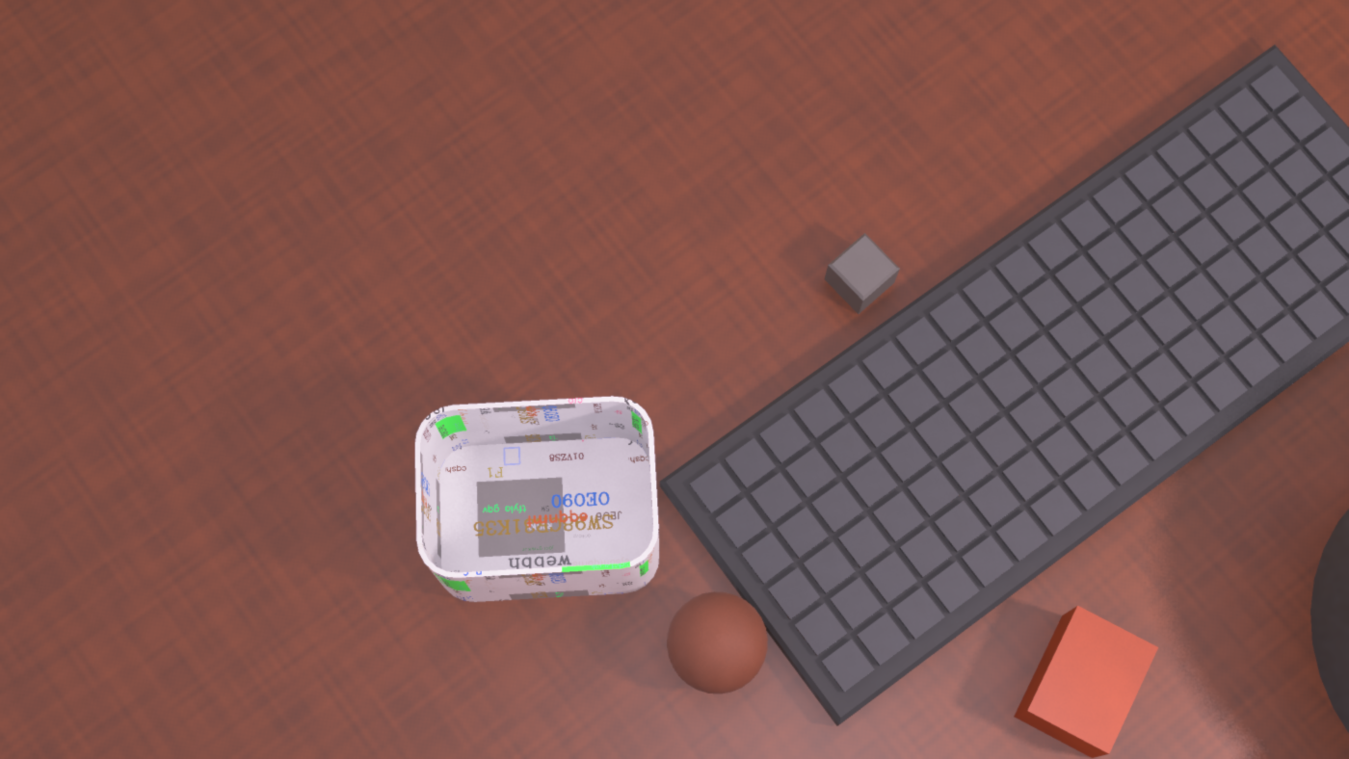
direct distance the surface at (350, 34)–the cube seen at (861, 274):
272 mm.
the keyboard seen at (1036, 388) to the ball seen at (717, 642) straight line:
187 mm.
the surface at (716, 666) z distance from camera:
728 mm.
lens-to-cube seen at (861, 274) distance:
791 mm.
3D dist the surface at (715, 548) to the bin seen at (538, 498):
83 mm.
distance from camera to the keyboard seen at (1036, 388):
786 mm.
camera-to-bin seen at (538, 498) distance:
783 mm.
